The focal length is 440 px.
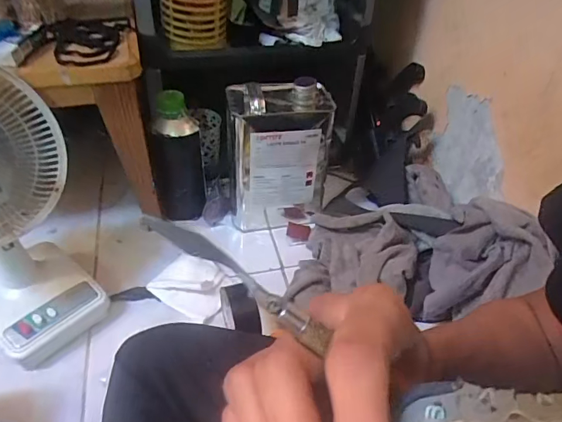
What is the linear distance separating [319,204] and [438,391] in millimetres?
660

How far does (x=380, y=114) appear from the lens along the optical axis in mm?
894

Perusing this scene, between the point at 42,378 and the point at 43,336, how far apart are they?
0.176 ft

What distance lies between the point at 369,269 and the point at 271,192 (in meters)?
0.212

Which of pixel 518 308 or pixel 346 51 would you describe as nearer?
pixel 518 308

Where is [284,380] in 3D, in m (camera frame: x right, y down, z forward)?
(0.001, 0.057, 0.149)

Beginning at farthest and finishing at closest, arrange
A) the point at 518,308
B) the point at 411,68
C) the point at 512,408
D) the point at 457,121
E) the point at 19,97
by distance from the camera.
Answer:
1. the point at 411,68
2. the point at 457,121
3. the point at 19,97
4. the point at 518,308
5. the point at 512,408

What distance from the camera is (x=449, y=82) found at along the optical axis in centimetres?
79.5

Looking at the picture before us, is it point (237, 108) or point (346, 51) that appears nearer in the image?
point (237, 108)

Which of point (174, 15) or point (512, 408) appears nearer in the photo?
point (512, 408)

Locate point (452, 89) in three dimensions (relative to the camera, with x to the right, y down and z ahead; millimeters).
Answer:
(306, -217, 786)

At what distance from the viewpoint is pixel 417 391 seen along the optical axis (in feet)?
0.505

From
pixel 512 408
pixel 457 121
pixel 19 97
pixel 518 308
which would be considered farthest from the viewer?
pixel 457 121

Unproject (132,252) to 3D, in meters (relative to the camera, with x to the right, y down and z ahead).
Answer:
(-0.248, 0.069, 0.739)

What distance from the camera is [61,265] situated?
0.661 metres

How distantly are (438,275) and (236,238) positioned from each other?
347 mm

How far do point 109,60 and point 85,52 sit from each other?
1.88 inches

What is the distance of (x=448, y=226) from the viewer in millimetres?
694

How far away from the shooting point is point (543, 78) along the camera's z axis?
0.590 metres

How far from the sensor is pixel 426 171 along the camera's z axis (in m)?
0.811

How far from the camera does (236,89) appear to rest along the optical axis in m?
0.714

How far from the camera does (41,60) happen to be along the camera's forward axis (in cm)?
57.8

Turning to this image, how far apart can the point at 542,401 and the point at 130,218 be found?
29.05 inches
